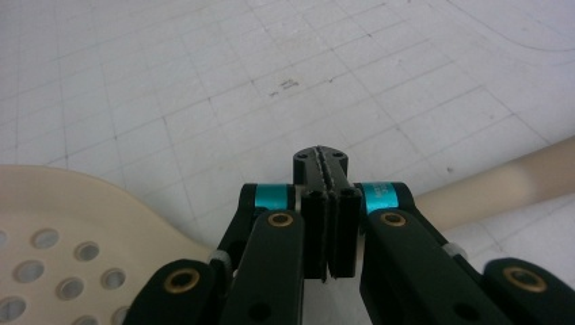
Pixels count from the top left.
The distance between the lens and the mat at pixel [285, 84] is 5.8 inches.
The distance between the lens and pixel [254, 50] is 6.5 inches.
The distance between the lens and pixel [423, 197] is 3.7 inches.
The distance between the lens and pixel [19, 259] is 4.5 inches.
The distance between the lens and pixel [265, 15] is 7.1 inches.
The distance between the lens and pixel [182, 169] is 5.1 inches.
